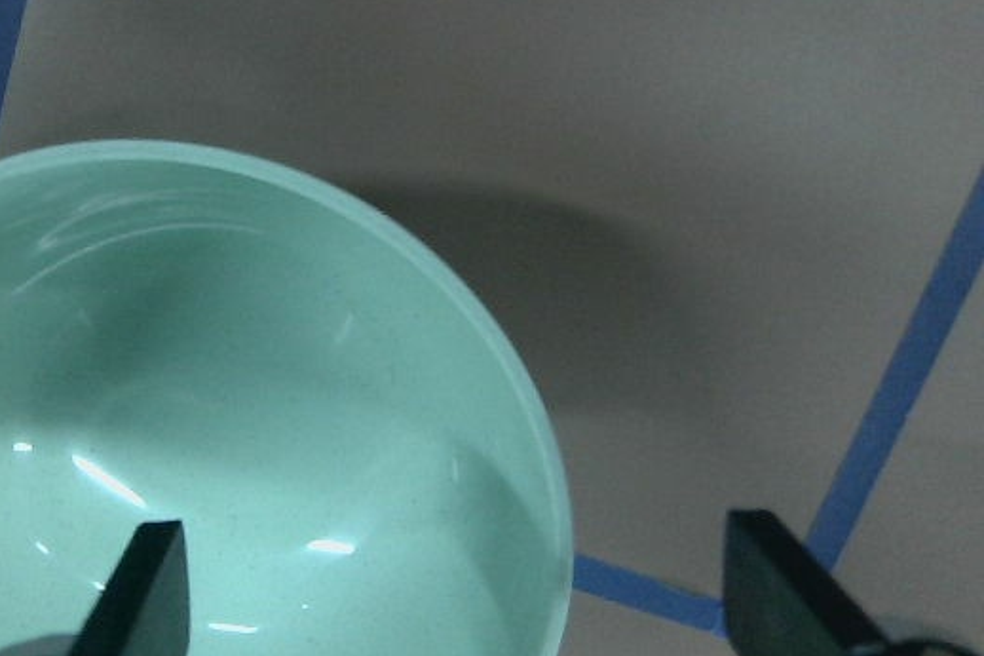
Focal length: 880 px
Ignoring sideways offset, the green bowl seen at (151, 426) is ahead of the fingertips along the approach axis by 5.4 cm.
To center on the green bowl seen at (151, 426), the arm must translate left.
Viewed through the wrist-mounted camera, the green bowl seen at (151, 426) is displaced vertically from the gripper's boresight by 0.1 cm up.
